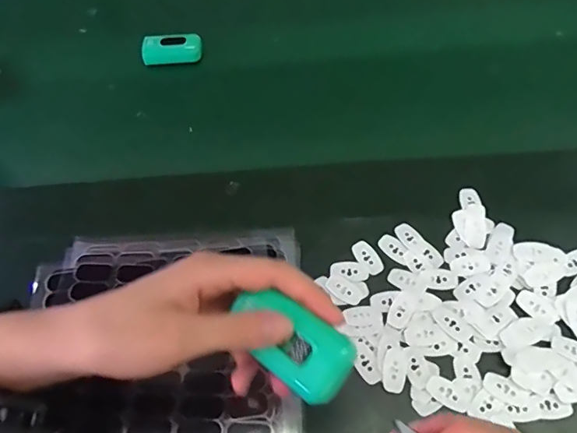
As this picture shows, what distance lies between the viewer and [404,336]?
36.2cm

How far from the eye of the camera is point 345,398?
347 mm

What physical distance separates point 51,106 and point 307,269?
1.197ft

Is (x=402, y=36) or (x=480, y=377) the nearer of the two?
(x=480, y=377)

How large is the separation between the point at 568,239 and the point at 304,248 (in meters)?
0.218

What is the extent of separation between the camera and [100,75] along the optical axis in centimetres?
54.2

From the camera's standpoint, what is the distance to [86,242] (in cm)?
40.7

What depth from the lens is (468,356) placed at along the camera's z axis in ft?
1.160

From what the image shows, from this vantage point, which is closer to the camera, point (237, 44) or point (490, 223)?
point (490, 223)

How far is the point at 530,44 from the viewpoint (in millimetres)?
563

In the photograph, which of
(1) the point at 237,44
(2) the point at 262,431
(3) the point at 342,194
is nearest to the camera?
(2) the point at 262,431

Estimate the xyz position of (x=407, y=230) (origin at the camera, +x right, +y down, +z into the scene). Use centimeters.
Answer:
(10.2, 1.2, 40.7)

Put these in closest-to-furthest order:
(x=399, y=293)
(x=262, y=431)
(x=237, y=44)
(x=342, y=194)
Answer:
1. (x=262, y=431)
2. (x=399, y=293)
3. (x=342, y=194)
4. (x=237, y=44)

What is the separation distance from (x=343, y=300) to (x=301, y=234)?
0.069 m

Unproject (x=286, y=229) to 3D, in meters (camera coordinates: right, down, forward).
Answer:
(-0.002, 0.011, 0.413)

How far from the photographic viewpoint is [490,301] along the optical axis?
1.223 ft

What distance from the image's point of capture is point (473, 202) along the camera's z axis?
416 millimetres

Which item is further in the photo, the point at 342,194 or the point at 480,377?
the point at 342,194

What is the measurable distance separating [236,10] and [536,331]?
1.653ft

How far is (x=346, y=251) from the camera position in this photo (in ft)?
1.309

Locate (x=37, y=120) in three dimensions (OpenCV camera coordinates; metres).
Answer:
(-0.286, -0.110, 0.528)

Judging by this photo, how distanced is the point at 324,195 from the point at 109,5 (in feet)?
1.433

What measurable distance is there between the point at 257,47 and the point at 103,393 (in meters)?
0.429
